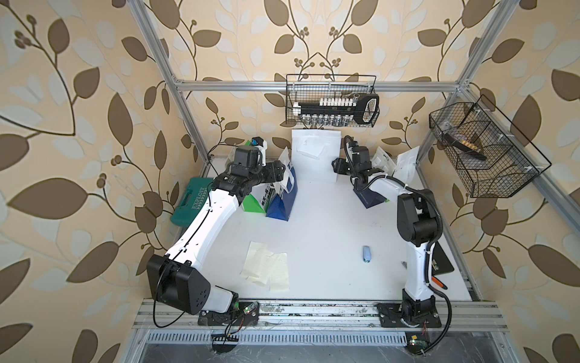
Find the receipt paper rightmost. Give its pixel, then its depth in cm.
(356, 273), 84.4 cm
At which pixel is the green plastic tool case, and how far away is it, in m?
(194, 185), 1.050 m
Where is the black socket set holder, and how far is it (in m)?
(362, 109), 0.851 m
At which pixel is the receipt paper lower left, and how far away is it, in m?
(279, 269), 0.859 m
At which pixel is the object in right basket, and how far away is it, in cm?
(468, 146), 76.4 cm
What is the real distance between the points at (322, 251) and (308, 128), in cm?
59.5
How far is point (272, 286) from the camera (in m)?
0.819
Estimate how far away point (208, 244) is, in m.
0.469
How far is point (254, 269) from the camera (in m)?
0.864
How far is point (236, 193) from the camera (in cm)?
53.0
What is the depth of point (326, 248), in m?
0.906
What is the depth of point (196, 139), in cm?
114.8
